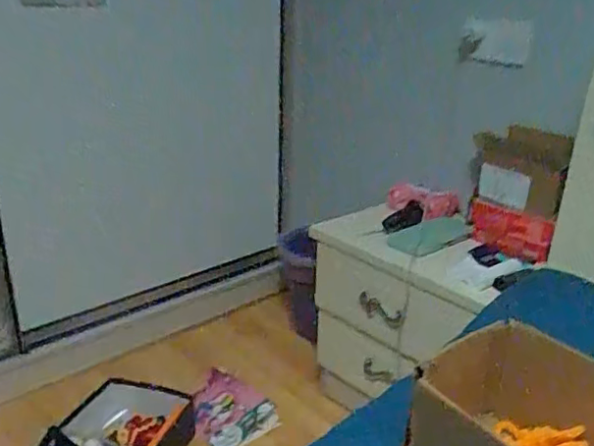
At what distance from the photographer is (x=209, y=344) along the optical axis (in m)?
1.51

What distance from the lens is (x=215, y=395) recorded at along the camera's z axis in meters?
1.47

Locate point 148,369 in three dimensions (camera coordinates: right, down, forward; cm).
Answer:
(-38.6, 38.4, 160.5)

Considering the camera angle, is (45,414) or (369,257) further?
(45,414)

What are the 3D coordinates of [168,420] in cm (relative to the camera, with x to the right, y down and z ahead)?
(-28.1, 43.4, 134.6)

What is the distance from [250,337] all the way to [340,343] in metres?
0.24

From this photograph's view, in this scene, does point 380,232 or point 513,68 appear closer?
point 513,68

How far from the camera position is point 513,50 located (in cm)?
104.0

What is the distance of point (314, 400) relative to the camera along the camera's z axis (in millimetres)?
1453

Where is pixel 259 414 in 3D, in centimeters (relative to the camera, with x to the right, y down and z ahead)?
(-8.5, 44.0, 139.8)

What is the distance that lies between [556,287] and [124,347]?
1169 mm

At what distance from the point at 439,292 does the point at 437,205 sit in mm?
227

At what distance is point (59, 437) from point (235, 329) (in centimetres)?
44.8

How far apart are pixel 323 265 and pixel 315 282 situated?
6.2 cm

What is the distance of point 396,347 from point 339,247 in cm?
25.8

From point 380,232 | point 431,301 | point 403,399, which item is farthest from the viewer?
point 380,232

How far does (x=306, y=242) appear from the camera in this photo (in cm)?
134.4

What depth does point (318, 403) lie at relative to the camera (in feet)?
4.76

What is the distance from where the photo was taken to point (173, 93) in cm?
31.9

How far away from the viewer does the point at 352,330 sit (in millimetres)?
1369

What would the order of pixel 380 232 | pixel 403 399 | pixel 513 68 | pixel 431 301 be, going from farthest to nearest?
pixel 380 232 → pixel 431 301 → pixel 513 68 → pixel 403 399

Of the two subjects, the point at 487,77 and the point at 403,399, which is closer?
the point at 403,399

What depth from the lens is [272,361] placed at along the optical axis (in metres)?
1.49
